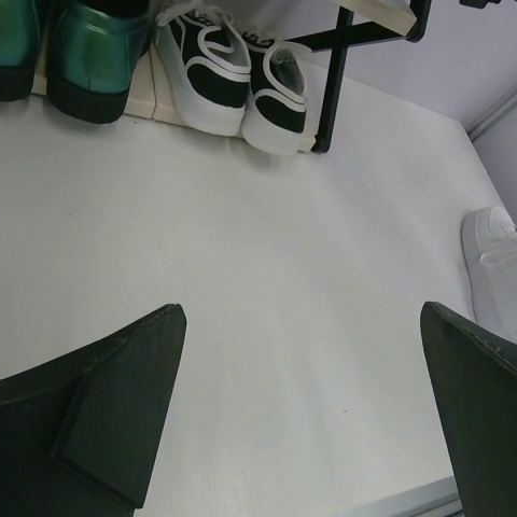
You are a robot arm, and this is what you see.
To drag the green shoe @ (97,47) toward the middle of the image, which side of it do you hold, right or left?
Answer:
right
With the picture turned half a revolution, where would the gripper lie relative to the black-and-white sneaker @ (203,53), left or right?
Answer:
left
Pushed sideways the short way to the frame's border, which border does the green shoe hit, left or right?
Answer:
left
